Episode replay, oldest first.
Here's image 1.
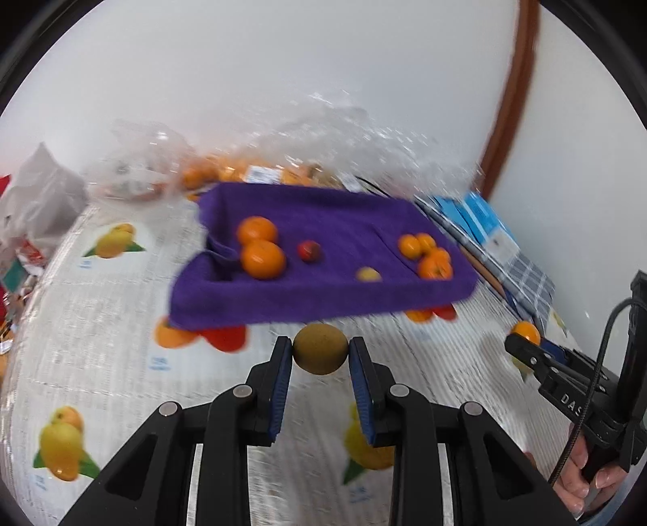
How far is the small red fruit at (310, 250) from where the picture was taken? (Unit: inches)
10.4 inches
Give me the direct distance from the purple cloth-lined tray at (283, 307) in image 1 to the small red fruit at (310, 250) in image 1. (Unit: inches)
3.2 inches
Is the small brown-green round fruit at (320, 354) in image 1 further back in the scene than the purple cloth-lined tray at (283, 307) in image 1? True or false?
false
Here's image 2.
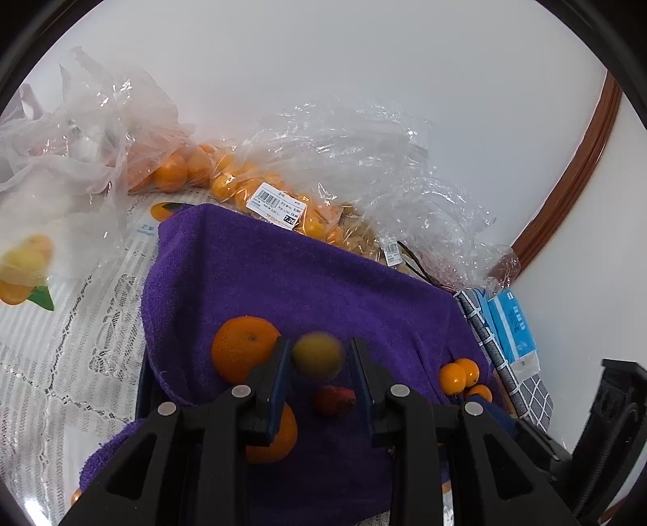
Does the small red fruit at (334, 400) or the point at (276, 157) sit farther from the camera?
the point at (276, 157)
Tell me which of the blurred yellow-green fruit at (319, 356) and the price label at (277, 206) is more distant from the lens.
the price label
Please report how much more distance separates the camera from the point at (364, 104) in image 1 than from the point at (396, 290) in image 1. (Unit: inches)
7.7 inches
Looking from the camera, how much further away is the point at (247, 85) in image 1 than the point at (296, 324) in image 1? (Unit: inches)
5.0 inches
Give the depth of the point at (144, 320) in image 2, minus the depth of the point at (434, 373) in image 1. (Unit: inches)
-4.5 inches
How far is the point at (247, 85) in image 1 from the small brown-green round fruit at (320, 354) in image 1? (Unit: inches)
19.0 inches
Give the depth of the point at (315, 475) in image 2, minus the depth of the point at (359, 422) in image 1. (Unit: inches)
-1.9 inches
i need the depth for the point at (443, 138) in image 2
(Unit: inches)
12.9 inches
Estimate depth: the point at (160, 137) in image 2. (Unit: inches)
6.5 inches
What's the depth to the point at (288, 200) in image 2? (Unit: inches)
10.3 inches
